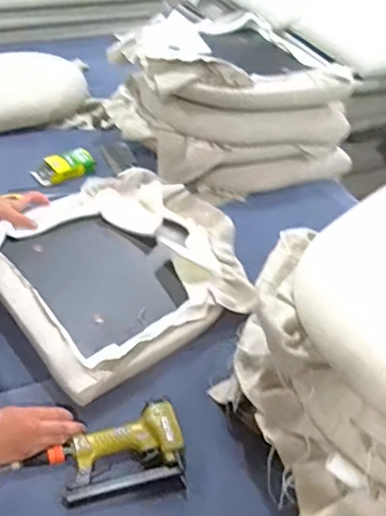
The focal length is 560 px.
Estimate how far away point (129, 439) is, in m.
0.844
